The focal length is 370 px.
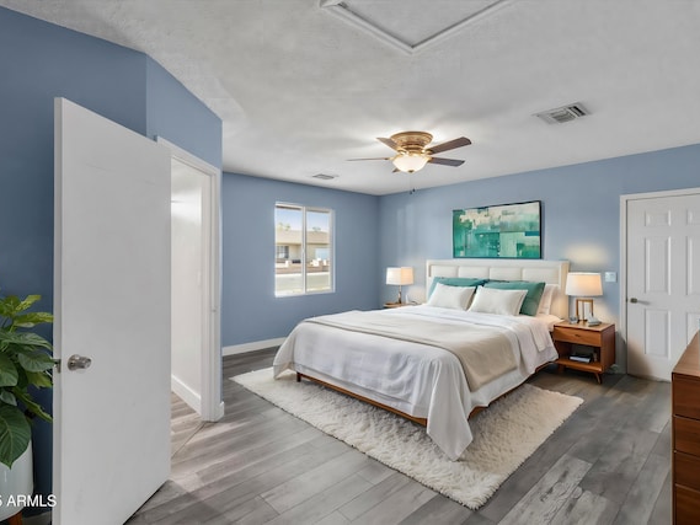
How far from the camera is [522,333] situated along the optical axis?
3579 millimetres

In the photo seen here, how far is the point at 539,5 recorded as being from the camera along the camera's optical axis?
5.41 ft

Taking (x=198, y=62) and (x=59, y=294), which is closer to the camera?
(x=59, y=294)

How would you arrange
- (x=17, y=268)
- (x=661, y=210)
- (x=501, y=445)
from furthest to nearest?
(x=661, y=210) > (x=501, y=445) > (x=17, y=268)

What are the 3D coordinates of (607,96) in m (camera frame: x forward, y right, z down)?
(2.58, 1.83, -1.18)

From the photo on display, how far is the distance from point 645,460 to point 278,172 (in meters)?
4.74

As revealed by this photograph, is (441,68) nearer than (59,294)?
No

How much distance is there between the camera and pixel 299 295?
593 cm

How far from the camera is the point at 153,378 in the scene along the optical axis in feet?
7.01

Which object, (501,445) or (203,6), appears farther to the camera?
(501,445)

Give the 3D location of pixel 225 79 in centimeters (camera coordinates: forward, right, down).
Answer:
(240, -79, -117)

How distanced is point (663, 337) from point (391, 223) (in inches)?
165

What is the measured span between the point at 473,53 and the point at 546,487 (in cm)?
255

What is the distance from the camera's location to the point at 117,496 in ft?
6.10

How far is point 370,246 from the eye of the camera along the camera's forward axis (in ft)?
22.8

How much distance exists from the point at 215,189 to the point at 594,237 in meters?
4.19

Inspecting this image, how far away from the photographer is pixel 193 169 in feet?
9.44

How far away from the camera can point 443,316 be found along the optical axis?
4.31m

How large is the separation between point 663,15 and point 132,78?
2.73 meters

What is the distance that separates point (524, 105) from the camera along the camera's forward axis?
2.74m

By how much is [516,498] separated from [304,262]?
4528 millimetres

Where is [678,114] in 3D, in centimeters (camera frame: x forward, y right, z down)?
(290, 265, -119)

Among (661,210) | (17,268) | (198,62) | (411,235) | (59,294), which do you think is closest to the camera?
(59,294)
